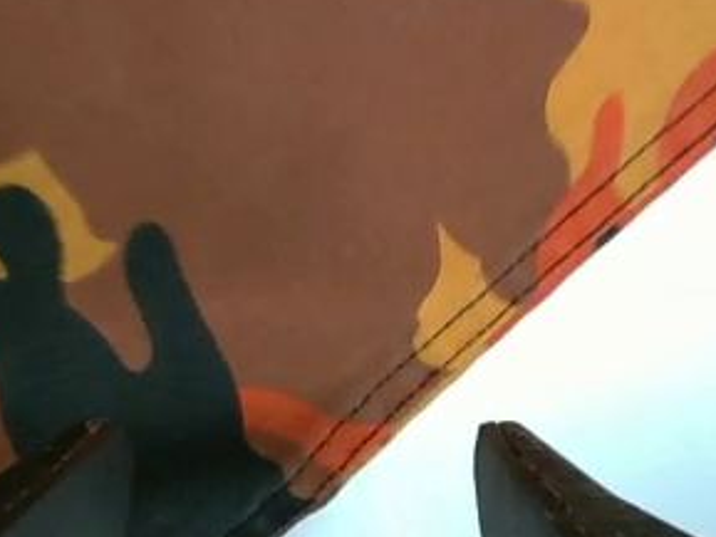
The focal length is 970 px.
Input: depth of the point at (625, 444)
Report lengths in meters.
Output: 0.225 m
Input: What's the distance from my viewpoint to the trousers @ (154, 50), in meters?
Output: 0.157 m
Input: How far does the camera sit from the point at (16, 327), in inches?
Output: 6.5 in
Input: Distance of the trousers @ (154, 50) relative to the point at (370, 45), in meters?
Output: 0.036 m
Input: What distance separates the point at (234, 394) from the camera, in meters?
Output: 0.184 m
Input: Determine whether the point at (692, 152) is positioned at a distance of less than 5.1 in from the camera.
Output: No
